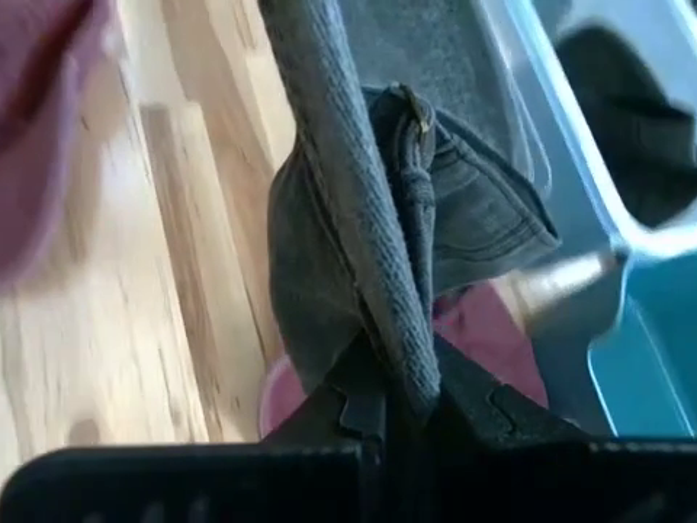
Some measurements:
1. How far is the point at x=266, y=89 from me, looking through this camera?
~391 mm
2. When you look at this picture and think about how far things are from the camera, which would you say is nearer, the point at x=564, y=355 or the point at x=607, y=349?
The point at x=564, y=355
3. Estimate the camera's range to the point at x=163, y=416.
~286 mm
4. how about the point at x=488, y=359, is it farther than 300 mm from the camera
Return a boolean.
True
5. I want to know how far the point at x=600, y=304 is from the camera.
~303 mm
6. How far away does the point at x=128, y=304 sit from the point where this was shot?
~301 mm
